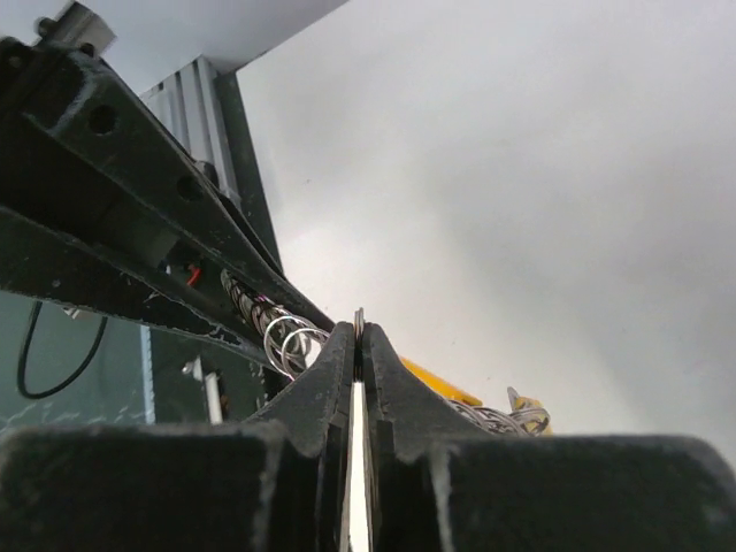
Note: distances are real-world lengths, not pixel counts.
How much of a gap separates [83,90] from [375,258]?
0.323 m

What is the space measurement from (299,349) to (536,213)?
0.898 feet

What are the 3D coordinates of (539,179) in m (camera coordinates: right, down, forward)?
(0.139, -0.078, 0.401)

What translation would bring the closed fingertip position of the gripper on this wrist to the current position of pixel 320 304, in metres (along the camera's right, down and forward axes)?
(-0.039, 0.008, 0.288)

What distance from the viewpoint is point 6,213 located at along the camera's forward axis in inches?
4.72

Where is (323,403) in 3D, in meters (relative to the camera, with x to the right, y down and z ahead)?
(-0.008, 0.022, 0.086)

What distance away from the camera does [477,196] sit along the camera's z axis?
41.8 cm

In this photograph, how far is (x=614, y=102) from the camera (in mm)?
402

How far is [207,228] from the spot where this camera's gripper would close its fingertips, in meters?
0.059

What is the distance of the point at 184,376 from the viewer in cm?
45.8

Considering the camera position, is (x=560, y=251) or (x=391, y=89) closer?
(x=560, y=251)

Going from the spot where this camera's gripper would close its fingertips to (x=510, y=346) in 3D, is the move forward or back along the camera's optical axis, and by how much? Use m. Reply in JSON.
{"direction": "forward", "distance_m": 0.208}

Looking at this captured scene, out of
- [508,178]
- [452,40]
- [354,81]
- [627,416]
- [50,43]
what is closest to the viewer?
[50,43]

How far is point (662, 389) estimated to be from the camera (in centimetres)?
30.9

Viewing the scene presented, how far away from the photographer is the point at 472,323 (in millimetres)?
375

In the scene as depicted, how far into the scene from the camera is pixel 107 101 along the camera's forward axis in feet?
0.408

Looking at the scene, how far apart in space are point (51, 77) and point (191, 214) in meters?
0.050

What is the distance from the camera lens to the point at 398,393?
3.56 inches

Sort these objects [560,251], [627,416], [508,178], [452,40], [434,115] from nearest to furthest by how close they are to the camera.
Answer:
[627,416], [560,251], [508,178], [434,115], [452,40]

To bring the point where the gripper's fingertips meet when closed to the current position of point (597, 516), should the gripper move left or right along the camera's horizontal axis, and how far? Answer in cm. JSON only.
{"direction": "right", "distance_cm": 1.7}

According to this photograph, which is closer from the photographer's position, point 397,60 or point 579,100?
point 579,100

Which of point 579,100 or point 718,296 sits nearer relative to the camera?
point 718,296

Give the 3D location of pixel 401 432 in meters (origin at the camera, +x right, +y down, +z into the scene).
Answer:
(0.005, 0.023, 0.072)

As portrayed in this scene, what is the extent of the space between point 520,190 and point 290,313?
282mm

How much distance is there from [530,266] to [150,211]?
29.5 centimetres

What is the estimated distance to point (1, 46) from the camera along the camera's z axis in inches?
4.80
